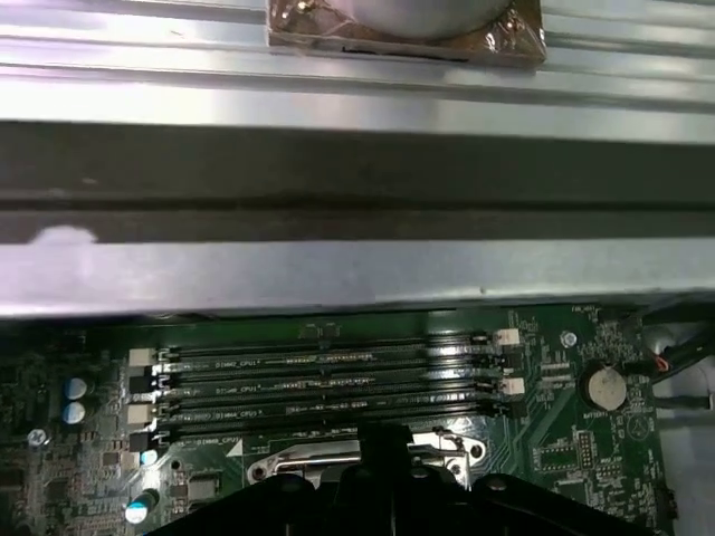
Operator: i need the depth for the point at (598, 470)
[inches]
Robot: From the lens, the point at (598, 470) is about 8.1 inches away.
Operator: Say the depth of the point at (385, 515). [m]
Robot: Measured from the camera, the point at (385, 515) is 0.091 meters away.
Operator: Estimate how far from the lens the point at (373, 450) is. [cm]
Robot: The point at (373, 450) has a depth from the camera of 13.0 centimeters.
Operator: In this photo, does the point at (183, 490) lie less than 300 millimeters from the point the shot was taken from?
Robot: yes
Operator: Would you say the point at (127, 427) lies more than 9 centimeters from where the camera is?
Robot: yes
